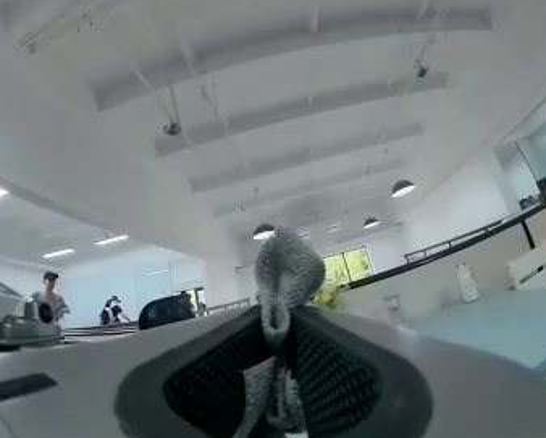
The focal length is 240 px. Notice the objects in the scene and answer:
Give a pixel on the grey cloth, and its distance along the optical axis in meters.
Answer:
[281,283], 0.106 meters

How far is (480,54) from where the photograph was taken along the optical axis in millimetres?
2696

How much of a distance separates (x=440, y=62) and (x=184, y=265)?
6538mm

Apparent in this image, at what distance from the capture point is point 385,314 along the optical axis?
1.099 metres

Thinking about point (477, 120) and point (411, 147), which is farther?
point (411, 147)

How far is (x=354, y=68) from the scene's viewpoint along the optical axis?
3.031 m

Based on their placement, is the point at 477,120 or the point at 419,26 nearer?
the point at 419,26

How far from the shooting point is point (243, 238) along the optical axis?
7.014 meters

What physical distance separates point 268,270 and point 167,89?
122.23 inches

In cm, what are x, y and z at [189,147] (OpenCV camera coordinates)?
(-137.0, -113.2, 374.3)

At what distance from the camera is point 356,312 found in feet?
3.684

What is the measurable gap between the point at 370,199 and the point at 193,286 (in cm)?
508.7

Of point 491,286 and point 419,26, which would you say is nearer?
point 491,286

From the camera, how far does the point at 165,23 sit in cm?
179.7

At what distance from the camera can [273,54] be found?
2345 millimetres

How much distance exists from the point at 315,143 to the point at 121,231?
12.517 feet

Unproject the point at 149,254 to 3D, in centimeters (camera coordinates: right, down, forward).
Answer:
(-286.5, 87.8, 541.0)

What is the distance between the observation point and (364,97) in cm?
355.0
